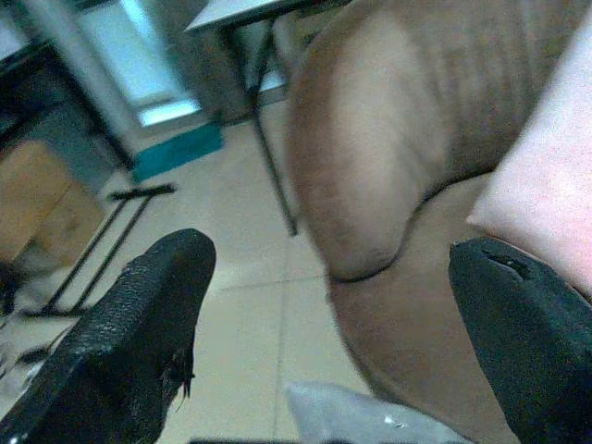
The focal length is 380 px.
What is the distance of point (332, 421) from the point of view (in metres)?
0.51

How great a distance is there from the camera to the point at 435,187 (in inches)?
27.90

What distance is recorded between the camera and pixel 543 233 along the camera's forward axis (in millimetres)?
469

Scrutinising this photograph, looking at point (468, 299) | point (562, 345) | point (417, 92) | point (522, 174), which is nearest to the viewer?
point (562, 345)

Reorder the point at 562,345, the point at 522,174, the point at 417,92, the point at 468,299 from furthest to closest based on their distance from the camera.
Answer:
the point at 417,92
the point at 522,174
the point at 468,299
the point at 562,345

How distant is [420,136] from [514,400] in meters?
0.62

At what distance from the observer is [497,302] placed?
7.9 centimetres

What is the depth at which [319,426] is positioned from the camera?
51.3 cm

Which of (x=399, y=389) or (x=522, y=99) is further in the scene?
(x=522, y=99)

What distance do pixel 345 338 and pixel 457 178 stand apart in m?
0.38

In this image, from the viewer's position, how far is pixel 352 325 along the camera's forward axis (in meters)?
0.59

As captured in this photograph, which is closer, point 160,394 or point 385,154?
point 160,394

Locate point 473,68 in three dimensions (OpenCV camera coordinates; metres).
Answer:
(0.289, -0.255, 0.633)

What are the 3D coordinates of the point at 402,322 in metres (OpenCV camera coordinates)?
(0.148, 0.147, 0.548)

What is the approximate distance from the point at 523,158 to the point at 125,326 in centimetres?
55.1

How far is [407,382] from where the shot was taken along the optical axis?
0.51 m

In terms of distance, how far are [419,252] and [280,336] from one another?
0.54m

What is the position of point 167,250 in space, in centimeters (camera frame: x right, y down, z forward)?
(-3.0, 0.6, 8.4)

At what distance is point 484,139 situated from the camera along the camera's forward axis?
0.68 metres

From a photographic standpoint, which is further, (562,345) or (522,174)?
(522,174)

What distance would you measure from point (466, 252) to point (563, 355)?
0.04m

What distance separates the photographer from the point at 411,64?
618 mm
